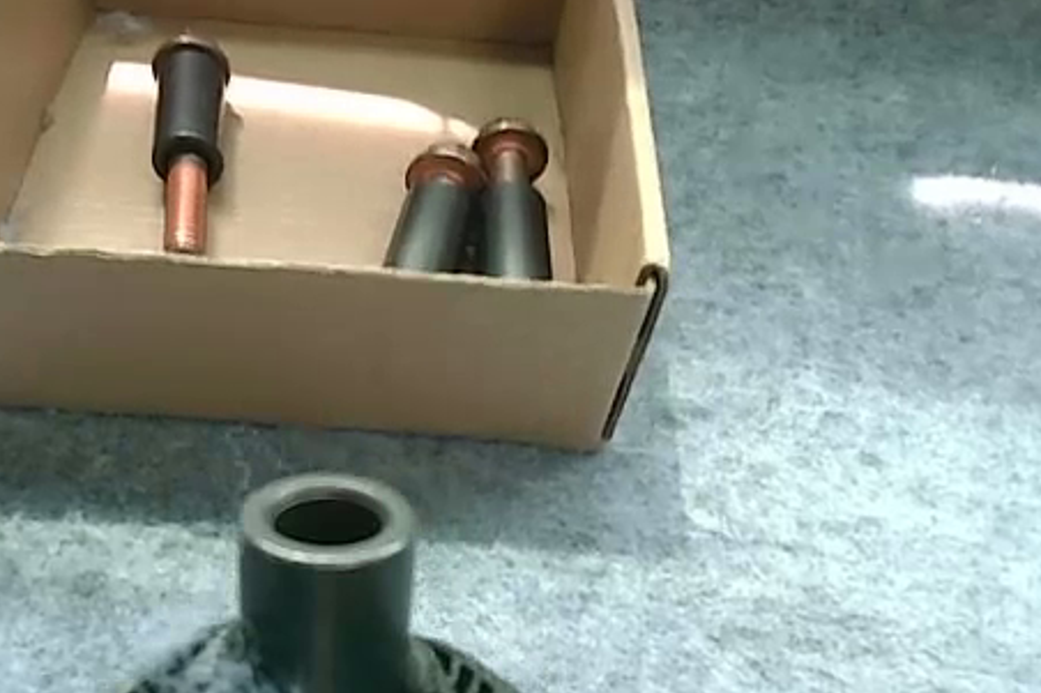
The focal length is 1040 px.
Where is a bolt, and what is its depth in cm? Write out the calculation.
Pixel: (194, 72)
Opposite edges: (153, 145), (217, 145)
Size in pixels = 217 - 153 = 64 px
Actual size ≈ 1.6 cm
Depth = focal length * actual size / size in pixels = 1040 * 1.6 / 64 = 26.0 cm
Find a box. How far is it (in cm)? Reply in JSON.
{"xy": [383, 31], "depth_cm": 31.1}
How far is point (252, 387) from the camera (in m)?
0.216
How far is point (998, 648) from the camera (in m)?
0.206
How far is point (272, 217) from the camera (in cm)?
26.5
